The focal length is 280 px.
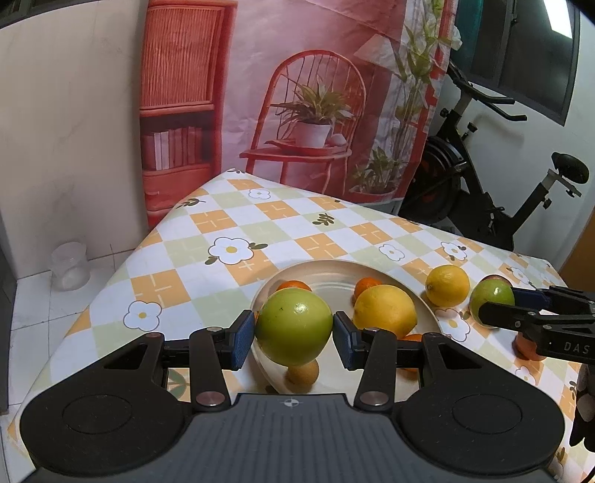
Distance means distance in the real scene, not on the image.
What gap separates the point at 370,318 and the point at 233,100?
0.64 metres

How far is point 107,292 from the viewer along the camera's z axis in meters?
0.24

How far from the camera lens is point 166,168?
24.93 inches

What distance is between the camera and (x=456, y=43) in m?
1.12

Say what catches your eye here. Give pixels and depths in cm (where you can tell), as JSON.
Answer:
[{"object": "checked tablecloth", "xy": [208, 260], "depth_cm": 31.6}, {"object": "yellow-green apple", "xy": [294, 327], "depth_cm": 13.2}, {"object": "beige plate", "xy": [327, 277], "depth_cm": 30.7}, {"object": "small brownish fruit", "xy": [303, 372]}, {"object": "big lemon", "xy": [384, 310], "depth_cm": 22.5}]

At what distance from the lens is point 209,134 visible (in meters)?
0.65

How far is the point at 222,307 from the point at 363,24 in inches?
36.46

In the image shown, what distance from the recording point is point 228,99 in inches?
24.44

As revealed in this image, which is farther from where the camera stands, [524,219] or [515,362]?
[524,219]

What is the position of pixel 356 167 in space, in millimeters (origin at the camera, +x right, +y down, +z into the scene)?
(255, -330, 1049)

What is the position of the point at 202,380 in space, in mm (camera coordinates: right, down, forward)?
(-25, 36, 68)

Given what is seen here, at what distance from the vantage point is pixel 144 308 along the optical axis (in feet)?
0.79

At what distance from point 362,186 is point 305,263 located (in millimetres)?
929

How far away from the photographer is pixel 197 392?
0.204 feet

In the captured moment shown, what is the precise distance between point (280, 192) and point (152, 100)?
0.38 m

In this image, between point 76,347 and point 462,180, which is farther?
point 462,180

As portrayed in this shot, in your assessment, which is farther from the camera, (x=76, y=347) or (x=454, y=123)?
(x=454, y=123)

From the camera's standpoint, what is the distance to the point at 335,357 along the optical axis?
23.6 centimetres
